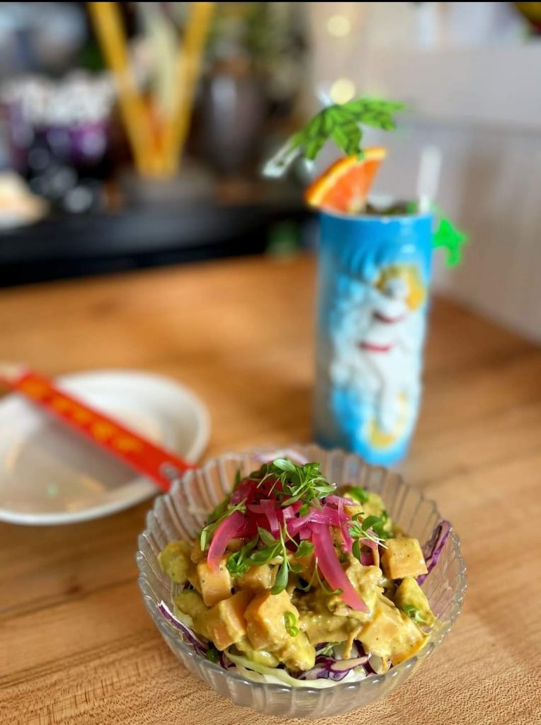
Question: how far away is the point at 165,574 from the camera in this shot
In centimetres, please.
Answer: 46.1

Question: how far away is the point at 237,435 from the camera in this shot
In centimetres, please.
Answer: 63.5

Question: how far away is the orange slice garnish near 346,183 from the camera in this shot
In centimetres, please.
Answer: 54.3

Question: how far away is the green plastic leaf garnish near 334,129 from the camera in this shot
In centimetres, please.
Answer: 51.1

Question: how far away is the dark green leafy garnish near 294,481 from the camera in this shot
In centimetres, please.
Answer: 44.6

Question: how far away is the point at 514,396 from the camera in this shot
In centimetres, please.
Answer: 68.4

